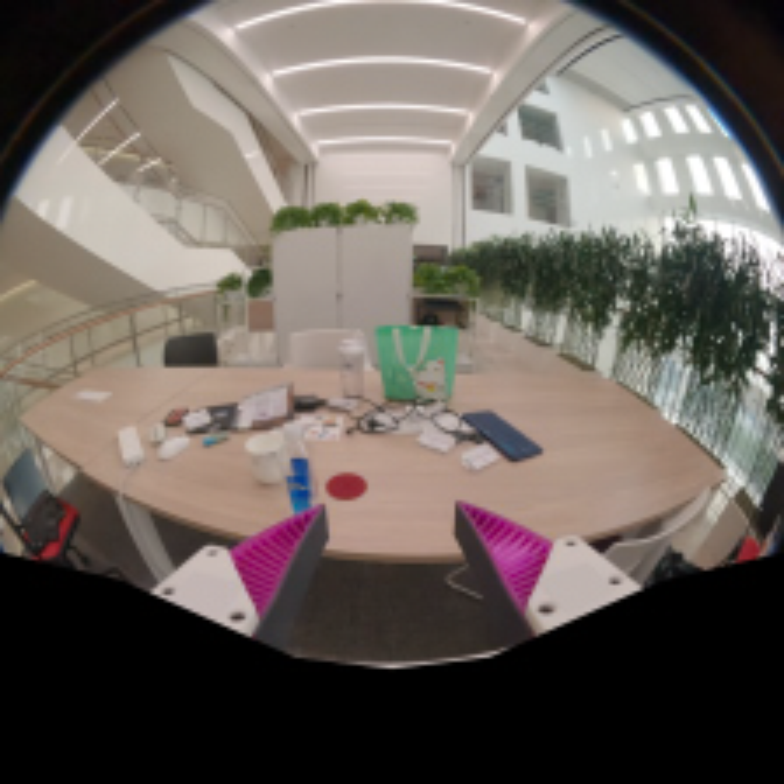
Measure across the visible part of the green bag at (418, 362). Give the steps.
Real size ≈ 25.3 cm
Opposite edges: (379, 362), (453, 362)
Size in pixels = 453 - 379 = 74 px
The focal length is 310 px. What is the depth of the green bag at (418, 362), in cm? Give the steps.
Distance from the camera = focal length × real size / size in pixels = 310 × 25.3 / 74 = 106.0 cm
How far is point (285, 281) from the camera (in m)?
2.953
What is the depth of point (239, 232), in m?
4.833
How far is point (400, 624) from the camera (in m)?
1.142
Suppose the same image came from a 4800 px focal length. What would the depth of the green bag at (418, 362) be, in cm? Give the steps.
Distance from the camera = focal length × real size / size in pixels = 4800 × 25.3 / 74 = 1641.1 cm
